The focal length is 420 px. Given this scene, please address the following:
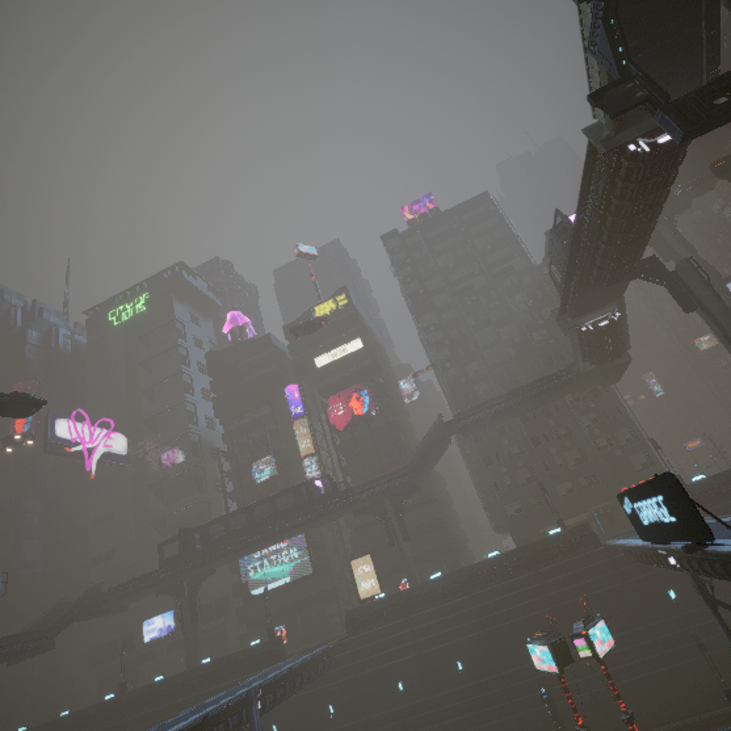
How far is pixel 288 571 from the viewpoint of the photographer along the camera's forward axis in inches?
2059

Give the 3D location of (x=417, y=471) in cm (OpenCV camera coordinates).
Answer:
(547, 1100, 4260)

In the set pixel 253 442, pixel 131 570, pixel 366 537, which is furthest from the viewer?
pixel 131 570

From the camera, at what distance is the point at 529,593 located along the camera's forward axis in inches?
1342

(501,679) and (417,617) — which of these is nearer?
(501,679)

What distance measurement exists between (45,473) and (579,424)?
89.2 m

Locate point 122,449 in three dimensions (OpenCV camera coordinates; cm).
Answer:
(-4088, 1437, 7295)

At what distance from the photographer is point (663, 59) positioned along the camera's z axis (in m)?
18.2

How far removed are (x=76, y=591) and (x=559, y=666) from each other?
77901mm

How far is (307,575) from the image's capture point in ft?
168

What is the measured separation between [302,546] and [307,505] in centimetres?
1186

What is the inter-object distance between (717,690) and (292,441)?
53.2 m

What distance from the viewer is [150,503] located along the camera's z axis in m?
68.8

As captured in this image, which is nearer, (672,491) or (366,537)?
(672,491)

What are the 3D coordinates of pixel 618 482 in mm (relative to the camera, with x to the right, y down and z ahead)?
(27210, 12580, 43258)

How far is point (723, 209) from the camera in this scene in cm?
5861

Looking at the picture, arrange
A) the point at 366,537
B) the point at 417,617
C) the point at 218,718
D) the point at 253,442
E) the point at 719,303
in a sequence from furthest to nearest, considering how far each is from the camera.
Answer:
the point at 253,442 > the point at 366,537 > the point at 417,617 > the point at 719,303 > the point at 218,718

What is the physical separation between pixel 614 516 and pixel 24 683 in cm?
8577

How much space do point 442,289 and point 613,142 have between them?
1638 inches

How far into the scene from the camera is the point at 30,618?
219ft

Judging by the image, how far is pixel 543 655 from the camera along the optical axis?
22539mm

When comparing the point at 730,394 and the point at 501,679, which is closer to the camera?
the point at 501,679

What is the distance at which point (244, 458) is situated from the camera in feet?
205
